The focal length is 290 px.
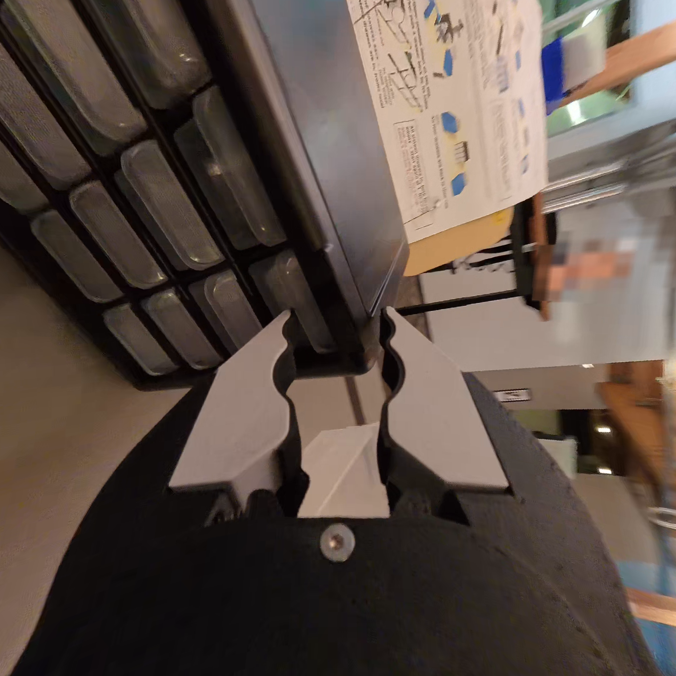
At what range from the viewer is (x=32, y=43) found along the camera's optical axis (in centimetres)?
11.8

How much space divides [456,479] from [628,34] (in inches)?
184.63

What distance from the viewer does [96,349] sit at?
0.227 metres

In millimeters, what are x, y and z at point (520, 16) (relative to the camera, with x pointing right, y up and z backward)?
(253, 444, -406)

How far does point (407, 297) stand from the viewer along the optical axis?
400.1 centimetres

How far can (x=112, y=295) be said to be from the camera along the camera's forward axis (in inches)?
7.13

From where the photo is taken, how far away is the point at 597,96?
2.967 m

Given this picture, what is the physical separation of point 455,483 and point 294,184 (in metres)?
0.109

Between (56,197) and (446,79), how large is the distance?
0.435 metres

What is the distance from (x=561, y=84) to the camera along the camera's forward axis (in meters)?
1.201

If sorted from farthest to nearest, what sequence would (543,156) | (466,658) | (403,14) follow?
(543,156) > (403,14) > (466,658)

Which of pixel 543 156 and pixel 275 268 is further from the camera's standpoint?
pixel 543 156

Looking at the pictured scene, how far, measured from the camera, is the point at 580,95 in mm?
1984

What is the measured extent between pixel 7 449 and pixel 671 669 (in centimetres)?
741.8

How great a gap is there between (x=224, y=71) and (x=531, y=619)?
0.500ft

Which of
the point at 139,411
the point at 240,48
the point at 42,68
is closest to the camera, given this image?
the point at 240,48

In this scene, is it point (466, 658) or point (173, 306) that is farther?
point (173, 306)

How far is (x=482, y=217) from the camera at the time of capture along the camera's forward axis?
436 mm

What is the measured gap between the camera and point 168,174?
0.130 metres

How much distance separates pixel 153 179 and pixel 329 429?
0.452m

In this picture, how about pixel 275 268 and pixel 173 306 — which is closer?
pixel 275 268

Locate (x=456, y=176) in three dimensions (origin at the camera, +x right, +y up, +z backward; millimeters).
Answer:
(164, 222, -403)

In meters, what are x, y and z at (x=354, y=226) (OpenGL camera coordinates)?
(0.008, 0.056, -0.147)
